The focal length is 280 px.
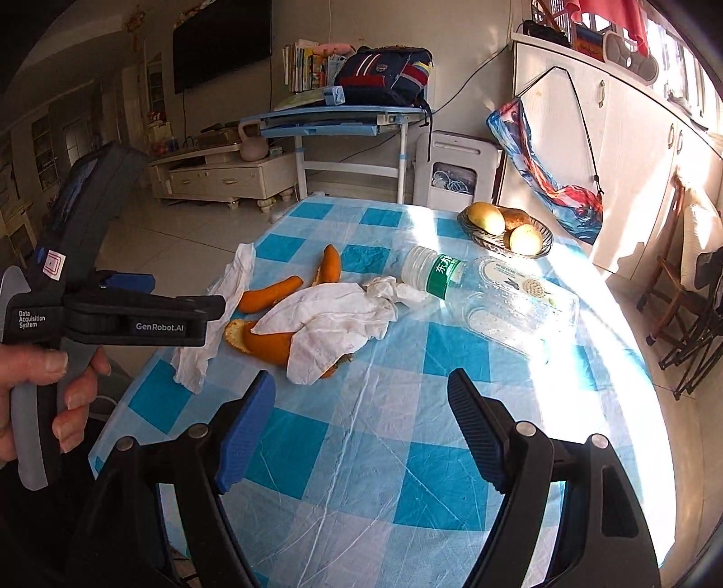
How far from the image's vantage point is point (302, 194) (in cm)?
146.7

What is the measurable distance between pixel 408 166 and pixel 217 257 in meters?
0.974

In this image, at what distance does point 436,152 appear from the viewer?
1.009 metres

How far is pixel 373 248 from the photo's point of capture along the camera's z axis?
0.333m

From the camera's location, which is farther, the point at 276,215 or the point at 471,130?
the point at 276,215

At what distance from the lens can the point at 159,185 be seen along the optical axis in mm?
1785

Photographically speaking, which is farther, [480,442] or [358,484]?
[358,484]

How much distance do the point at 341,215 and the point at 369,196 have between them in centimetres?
123.5

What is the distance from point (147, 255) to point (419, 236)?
155.3 cm

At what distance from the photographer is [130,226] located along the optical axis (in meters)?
1.615

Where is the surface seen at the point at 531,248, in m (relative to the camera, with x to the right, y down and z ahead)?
(0.220, -0.071, 0.308)

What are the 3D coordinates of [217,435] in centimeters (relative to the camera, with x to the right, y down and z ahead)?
(-4.3, 4.0, 6.8)

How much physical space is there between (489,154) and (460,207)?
28.5cm

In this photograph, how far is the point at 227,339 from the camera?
0.680 feet

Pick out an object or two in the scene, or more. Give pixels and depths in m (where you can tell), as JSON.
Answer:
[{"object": "empty plastic bottle", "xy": [488, 294], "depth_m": 0.200}, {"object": "folding chair", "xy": [706, 307]}]

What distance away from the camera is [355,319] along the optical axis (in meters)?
0.230

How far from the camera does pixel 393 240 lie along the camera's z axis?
346 millimetres

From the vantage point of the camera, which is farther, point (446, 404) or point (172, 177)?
point (172, 177)
